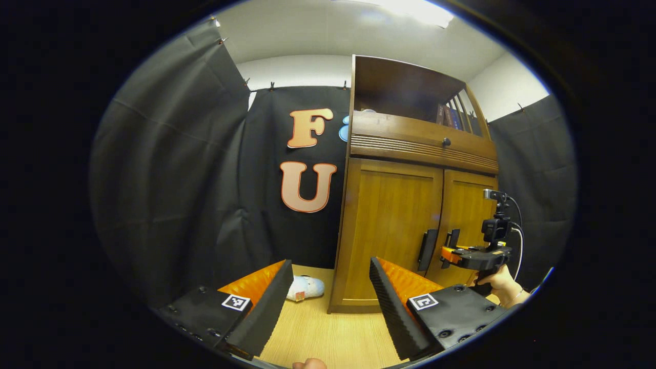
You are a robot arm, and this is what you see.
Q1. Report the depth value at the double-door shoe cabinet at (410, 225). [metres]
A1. In camera coordinates, the double-door shoe cabinet at (410, 225) has a depth of 0.397 m.

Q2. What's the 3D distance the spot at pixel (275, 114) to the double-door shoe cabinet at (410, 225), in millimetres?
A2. Measured point to point, the spot at pixel (275, 114) and the double-door shoe cabinet at (410, 225) are 1079 mm apart.

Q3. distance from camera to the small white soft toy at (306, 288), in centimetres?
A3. The distance from the camera to the small white soft toy at (306, 288) is 51.2 cm.

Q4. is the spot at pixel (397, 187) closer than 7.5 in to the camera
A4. nope

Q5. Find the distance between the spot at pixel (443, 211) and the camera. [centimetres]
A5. The spot at pixel (443, 211) appears at a camera distance of 38.3 cm.

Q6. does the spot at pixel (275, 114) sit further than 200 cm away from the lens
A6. nope

